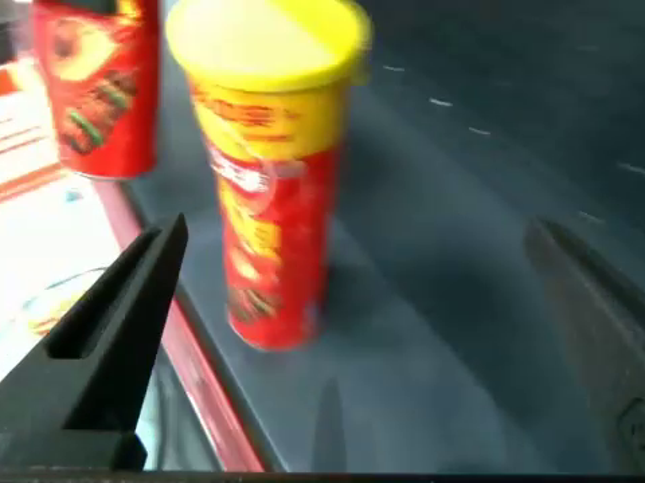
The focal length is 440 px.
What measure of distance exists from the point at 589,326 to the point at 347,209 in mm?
319

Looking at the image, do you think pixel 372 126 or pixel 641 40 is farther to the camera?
pixel 372 126

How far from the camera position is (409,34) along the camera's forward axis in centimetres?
44.1

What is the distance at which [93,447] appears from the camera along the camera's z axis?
0.203ft

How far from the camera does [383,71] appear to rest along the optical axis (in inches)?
19.35

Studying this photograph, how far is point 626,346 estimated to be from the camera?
0.081 m

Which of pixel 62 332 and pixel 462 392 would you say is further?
pixel 462 392

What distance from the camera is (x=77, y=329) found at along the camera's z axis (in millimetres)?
83

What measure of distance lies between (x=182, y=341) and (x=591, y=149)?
0.339 meters

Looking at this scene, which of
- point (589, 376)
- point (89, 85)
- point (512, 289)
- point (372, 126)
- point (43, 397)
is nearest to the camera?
point (43, 397)

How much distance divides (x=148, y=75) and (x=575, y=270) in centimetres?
27.0

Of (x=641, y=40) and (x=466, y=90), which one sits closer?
(x=641, y=40)

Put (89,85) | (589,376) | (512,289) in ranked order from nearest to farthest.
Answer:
(589,376) < (89,85) < (512,289)

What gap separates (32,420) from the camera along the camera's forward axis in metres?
0.065

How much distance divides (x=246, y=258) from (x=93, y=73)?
5.82 inches

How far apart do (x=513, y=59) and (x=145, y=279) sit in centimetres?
36.2

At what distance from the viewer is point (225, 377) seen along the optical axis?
11.83 inches

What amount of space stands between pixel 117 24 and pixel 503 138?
315mm

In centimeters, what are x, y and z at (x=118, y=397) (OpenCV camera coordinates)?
(-3.8, 2.9, 8.2)

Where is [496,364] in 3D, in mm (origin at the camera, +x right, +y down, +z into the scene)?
(130, 92, 325)

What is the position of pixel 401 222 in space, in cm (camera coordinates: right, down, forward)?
(7.2, -1.8, 40.3)

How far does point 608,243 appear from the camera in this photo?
34.8 centimetres

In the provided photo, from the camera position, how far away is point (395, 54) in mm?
467
